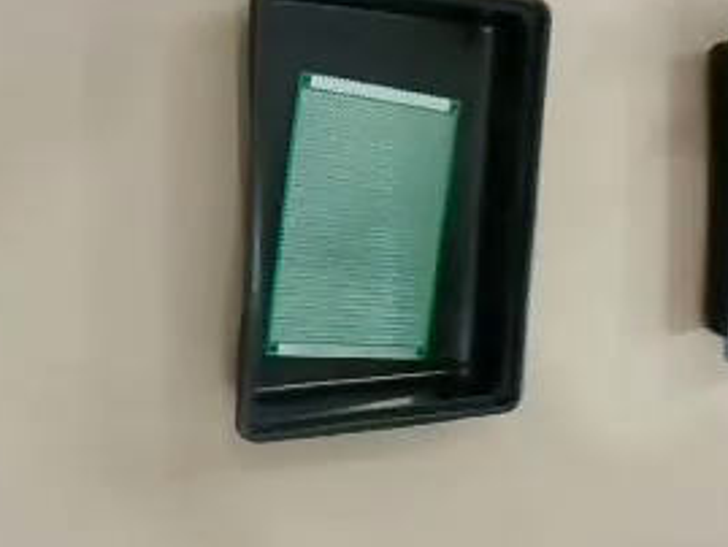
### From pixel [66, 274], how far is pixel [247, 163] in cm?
~8.5 centimetres

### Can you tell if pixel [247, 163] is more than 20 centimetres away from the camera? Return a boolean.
True

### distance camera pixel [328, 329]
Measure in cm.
42.2 centimetres or so.

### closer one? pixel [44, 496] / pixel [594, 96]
The nearer one is pixel [44, 496].

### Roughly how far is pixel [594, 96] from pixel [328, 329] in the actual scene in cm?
It comes to 18.2 centimetres.

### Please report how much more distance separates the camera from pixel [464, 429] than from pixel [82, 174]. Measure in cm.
About 10.8 centimetres further away.

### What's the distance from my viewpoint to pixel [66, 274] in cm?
Roughly 36.3 centimetres from the viewpoint.

